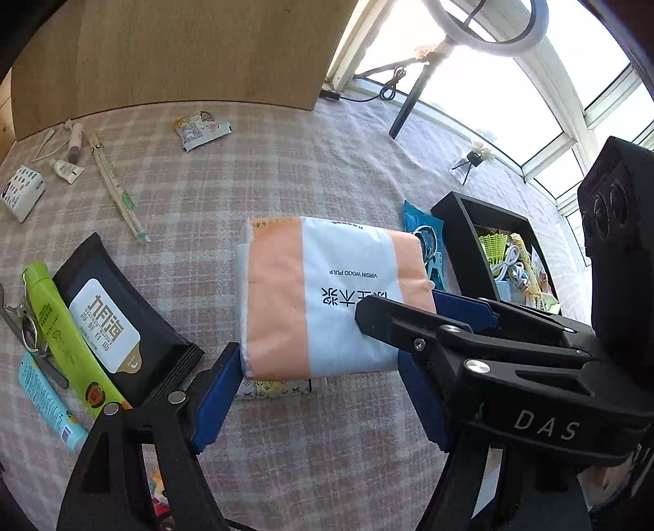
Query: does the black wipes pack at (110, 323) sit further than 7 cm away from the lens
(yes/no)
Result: Yes
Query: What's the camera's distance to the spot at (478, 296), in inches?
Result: 10.6 in
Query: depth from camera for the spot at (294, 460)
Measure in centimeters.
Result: 15.6 cm
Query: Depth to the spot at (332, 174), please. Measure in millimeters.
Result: 281 mm
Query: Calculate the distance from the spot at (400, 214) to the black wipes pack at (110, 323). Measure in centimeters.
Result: 32.1 cm
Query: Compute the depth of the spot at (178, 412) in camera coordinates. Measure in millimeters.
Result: 62 mm
